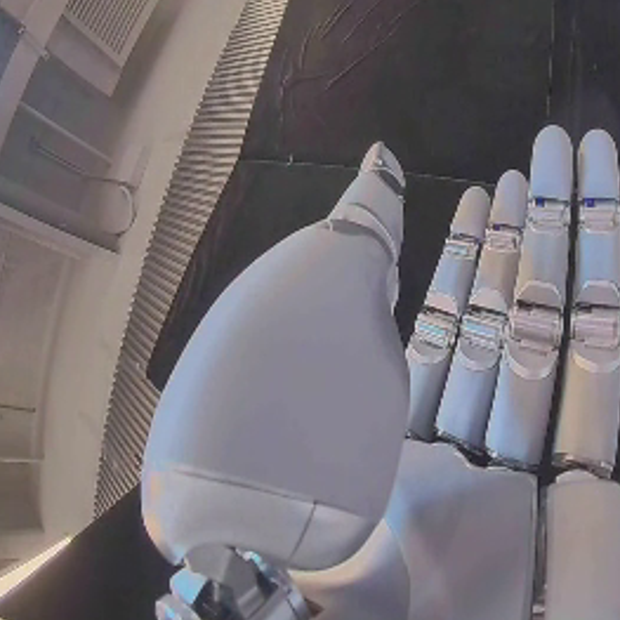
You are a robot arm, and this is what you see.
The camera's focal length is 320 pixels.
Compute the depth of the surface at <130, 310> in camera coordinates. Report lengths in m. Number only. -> 1.449
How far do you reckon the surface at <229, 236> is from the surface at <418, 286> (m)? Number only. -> 0.661
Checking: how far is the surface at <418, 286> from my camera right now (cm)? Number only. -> 67.3
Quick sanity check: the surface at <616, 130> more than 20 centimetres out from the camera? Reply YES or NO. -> YES
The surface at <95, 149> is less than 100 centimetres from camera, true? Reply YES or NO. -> NO
